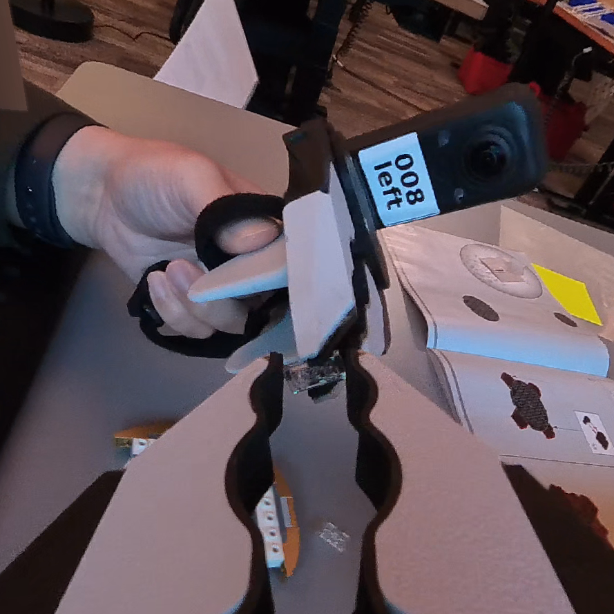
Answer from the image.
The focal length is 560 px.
<question>How do the spot at [533, 65] and the spot at [279, 608] compare, which is closer to the camera?</question>
<answer>the spot at [279, 608]</answer>
<question>For this image, determine the depth of the spot at [222, 348]. Use cm. Roughly is fine. Don't use digits.</question>
<answer>twenty-eight centimetres</answer>
<question>Compute the depth of the spot at [271, 420] in camera coordinates. Use cm. Roughly is fine. Don't use digits.</question>
<answer>twelve centimetres</answer>
